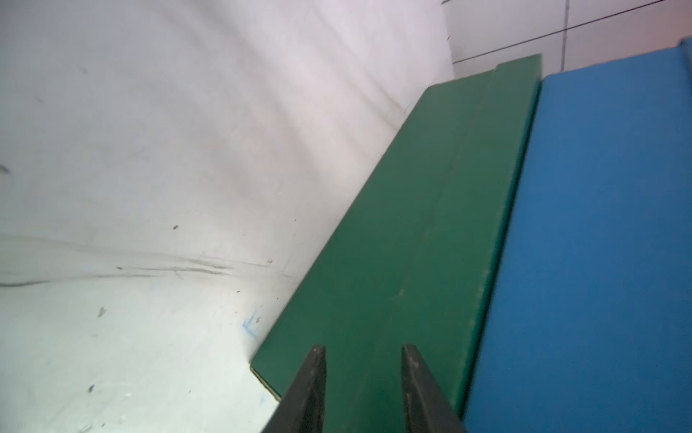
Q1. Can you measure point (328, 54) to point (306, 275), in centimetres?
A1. 15.5

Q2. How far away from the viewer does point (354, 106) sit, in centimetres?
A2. 20.7

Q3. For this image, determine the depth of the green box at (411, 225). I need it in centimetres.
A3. 16.7

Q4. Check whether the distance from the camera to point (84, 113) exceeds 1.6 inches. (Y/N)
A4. Y

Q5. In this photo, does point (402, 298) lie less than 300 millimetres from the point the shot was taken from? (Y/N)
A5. Y

